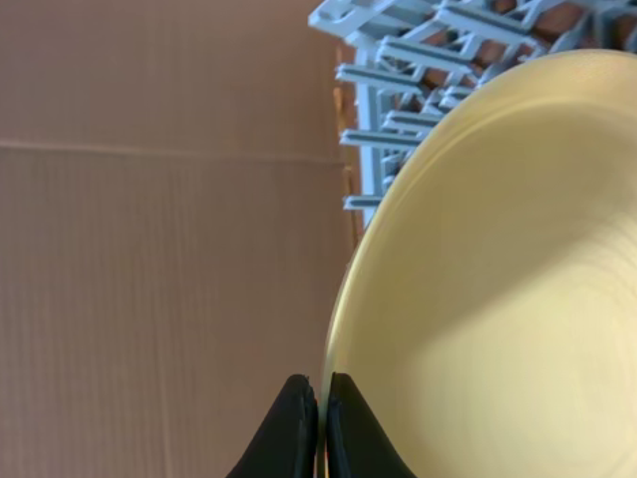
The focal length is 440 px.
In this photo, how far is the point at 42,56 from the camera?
36.7 centimetres

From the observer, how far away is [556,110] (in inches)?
4.37

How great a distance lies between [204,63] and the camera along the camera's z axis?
1.436 ft

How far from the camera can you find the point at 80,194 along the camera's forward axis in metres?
0.367

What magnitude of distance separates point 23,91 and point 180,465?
34.2cm

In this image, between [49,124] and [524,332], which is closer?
[524,332]

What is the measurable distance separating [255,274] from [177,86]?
196mm

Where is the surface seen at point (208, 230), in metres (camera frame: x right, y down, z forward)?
(-0.104, -0.008, 0.419)

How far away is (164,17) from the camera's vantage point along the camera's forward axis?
42.4 centimetres

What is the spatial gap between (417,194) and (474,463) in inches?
2.82

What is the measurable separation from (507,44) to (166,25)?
309 millimetres

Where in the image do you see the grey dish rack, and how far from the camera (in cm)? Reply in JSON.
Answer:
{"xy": [396, 76], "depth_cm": 38.0}

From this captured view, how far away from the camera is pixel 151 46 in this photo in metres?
0.414

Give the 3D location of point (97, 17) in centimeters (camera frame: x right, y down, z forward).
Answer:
(-20.0, -20.0, 39.3)

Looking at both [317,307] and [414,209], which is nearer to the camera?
[414,209]

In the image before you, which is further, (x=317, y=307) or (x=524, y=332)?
(x=317, y=307)

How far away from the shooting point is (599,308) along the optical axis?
0.115 metres

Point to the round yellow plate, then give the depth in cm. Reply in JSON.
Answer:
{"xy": [553, 294], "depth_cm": 11.4}

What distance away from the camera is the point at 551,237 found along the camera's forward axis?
0.113 meters
